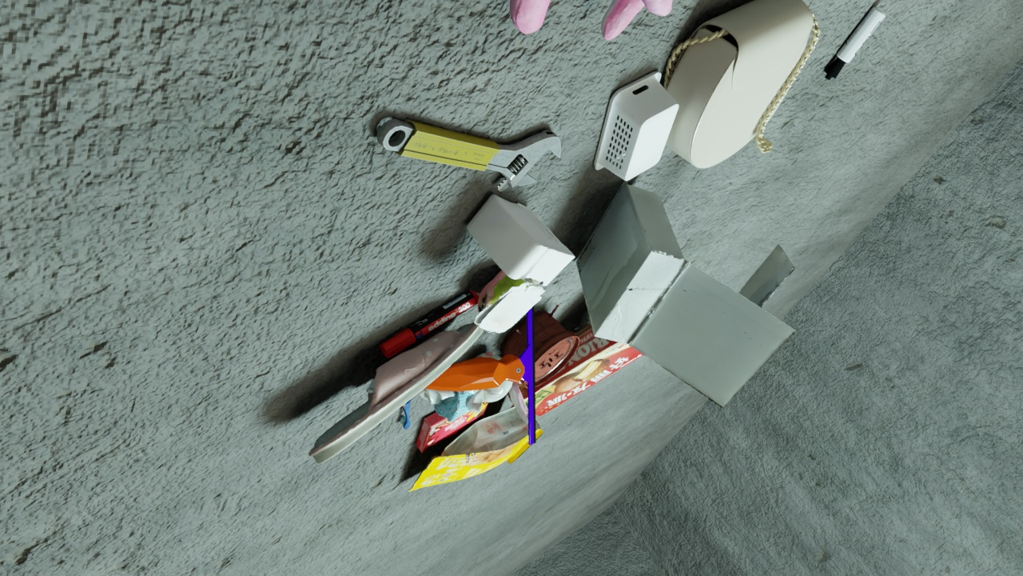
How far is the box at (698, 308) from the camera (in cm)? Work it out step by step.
Edge pixels: (588, 238), (782, 345)
Actual size ≈ 30.2 cm
Size in the image = √((782 - 588)² + (345 - 238)²) = 222 px
Focal length ≈ 730 px
Distance from the camera = focal length · actual size / size in the image = 730 · 30.2 / 222 = 99.3 cm
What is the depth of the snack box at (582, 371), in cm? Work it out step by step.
Edge pixels: (536, 413), (638, 352)
Actual size ≈ 21.3 cm
Size in the image = √((638 - 536)² + (413 - 352)²) = 119 px
Distance from the camera = focal length · actual size / size in the image = 730 · 21.3 / 119 = 130.7 cm
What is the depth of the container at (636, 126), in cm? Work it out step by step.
Edge pixels: (658, 71), (621, 179)
Actual size ≈ 14.1 cm
Size in the image = √((658 - 621)² + (179 - 71)²) = 114 px
Distance from the camera = focal length · actual size / size in the image = 730 · 14.1 / 114 = 90.3 cm
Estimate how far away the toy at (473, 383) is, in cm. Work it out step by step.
Edge pixels: (434, 410), (520, 359)
Actual size ≈ 15.4 cm
Size in the image = √((520 - 434)² + (410 - 359)²) = 100 px
Distance from the camera = focal length · actual size / size in the image = 730 · 15.4 / 100 = 112.4 cm
